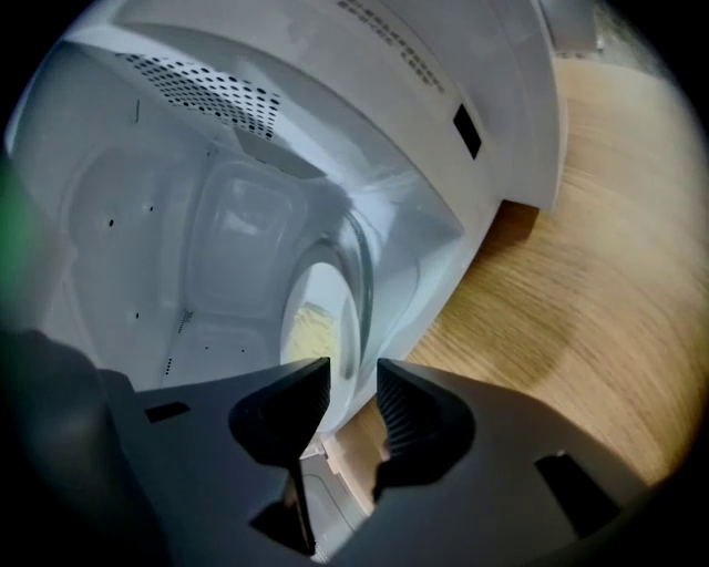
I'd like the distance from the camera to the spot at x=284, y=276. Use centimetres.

25.3 centimetres.

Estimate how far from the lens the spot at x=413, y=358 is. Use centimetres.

13.5 centimetres.

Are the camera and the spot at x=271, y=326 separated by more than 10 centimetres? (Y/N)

Y.

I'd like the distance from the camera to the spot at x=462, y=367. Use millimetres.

103 millimetres.

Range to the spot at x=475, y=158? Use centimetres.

6.2 centimetres.

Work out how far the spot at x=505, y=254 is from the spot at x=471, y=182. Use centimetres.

6.3 centimetres.

